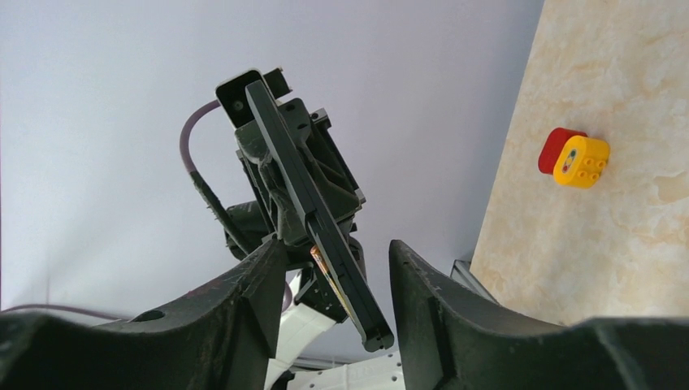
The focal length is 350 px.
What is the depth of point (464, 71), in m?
0.67
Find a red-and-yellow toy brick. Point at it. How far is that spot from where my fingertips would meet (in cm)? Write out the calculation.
Where the fingertips would meet: at (335, 245), depth ≈ 14.9 cm
Red-and-yellow toy brick: at (582, 160), depth ≈ 40.9 cm
Ahead = object depth - fingertip depth = 40.9 - 14.9 = 26.0 cm
Right of the fingertips ≈ 28.3 cm
Down from the fingertips ≈ -6.4 cm
Straight-line distance = √(ahead² + right² + down²) = √(26.0² + 28.3² + (-6.4)²) = 39.0 cm
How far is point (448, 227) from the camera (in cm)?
74.5
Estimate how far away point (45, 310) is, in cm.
73.5
